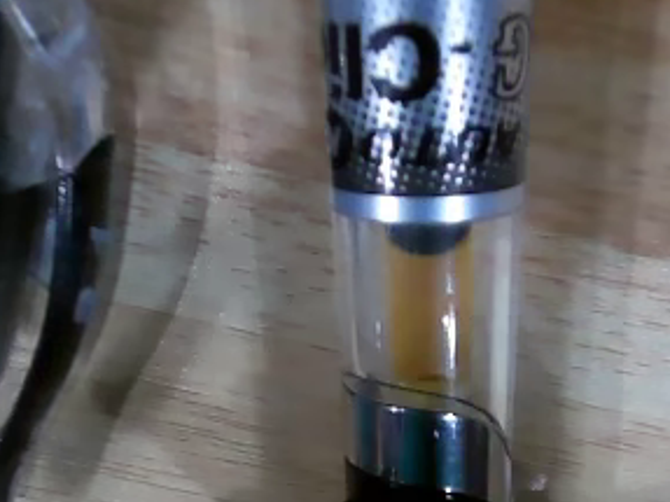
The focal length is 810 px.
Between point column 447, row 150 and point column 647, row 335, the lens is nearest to point column 447, row 150.
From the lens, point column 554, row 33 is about 11 cm away.
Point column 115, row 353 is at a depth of 13 cm.
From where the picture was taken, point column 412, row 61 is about 9 cm away.
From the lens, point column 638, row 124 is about 11 cm away.
